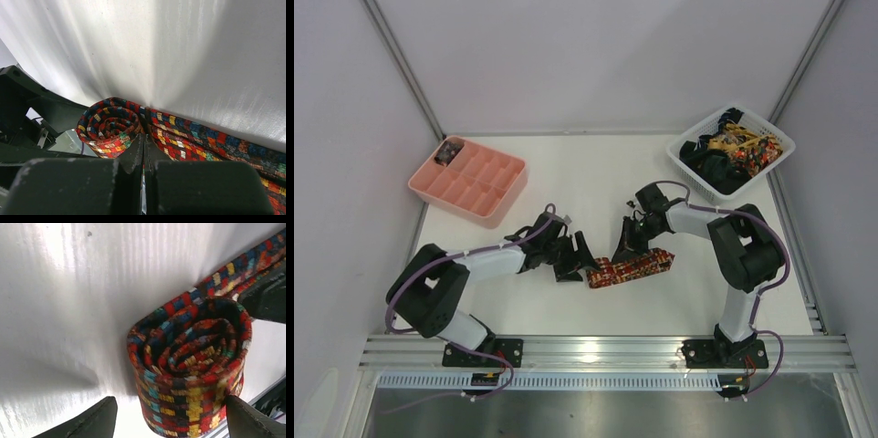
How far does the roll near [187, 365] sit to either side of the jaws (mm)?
Roughly 13 mm to the right.
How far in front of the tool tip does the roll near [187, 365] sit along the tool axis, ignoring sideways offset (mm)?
About 18 mm along the axis.
